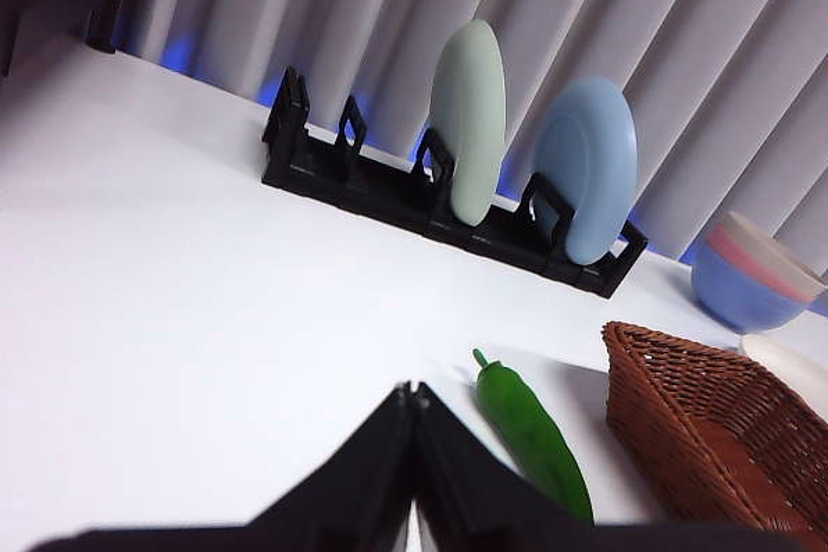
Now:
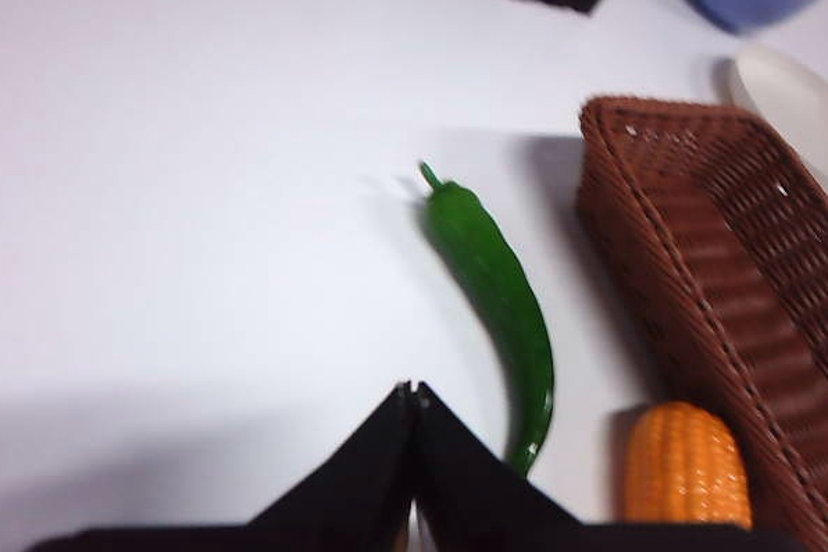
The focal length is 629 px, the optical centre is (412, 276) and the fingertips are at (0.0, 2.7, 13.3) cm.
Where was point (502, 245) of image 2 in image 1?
[543, 414]
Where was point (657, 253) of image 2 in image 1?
[686, 440]
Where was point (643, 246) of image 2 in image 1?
[671, 435]
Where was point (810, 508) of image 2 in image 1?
out of view
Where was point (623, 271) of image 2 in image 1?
[653, 465]
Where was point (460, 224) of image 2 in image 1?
[507, 394]
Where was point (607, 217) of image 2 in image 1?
[633, 415]
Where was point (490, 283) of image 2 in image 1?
[533, 444]
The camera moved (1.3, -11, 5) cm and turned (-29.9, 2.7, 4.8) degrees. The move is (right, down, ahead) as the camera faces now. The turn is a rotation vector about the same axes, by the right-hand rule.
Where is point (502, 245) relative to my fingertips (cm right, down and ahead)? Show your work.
Same point in image 1: (543, 414)
Lens distortion: small
Without the rotation = (543, 414) rotated by (29.9, -2.7, -4.8) degrees = (512, 67)
Disparity in y = 67 - 245 = -178 px
Pixels from centre = 67 - 276 = -209 px
Depth = (focal length * move down - pixels from centre * move ahead) / disparity = (629 * (-11) - (-209) * 5) / (-178) = (-6919 - (-1045)) / (-178) = -5874 / (-178) = 33.0 cm
Right of the camera = (x - centre x) * depth / focal length = (502 - 412) * 33.0 / 629 = 4.7 cm
Down from the camera = (y - centre y) * depth / focal length = (245 - 276) * 33.0 / 629 = -1.6 cm
From the fingertips = (right, down, depth) - fingertips = (4.7, -1.6, 33.0) - (0.0, 2.7, 13.3) = (4.7, -4.3, 19.7) cm
Is that point where the fingertips would close? no
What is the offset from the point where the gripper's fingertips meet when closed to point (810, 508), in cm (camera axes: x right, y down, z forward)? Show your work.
Same point in image 1: out of view, so can't triangulate
Estimated depth ~ 27.1 cm
Right of the camera = (x - centre x) * depth / focal length = (810 - 412) * 27.1 / 629 = 17.1 cm
Down from the camera = (y - centre y) * depth / focal length = (508 - 276) * 27.1 / 629 = 10.0 cm
From the fingertips = (right, down, depth) - fingertips = (17.1, 10.0, 27.1) - (0.0, 2.7, 13.3) = (17.1, 7.3, 13.8) cm
Is that point where the fingertips would close? no
